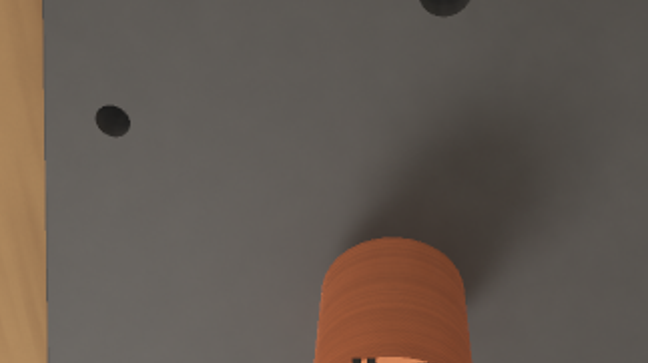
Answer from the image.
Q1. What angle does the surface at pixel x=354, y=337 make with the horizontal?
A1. 90°

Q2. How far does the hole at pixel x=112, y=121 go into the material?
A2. 0.01 meters

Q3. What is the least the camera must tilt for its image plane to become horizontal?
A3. 31°

